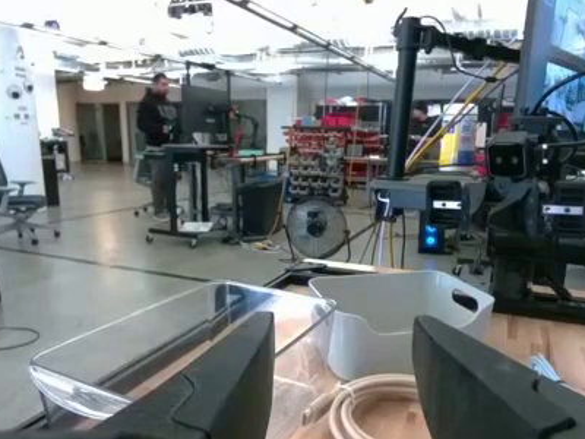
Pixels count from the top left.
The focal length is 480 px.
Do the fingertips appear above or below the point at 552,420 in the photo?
above

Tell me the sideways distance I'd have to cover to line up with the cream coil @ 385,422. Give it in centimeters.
right 6.5 cm

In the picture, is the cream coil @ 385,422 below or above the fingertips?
below

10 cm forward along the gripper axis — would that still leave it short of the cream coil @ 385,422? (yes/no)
yes

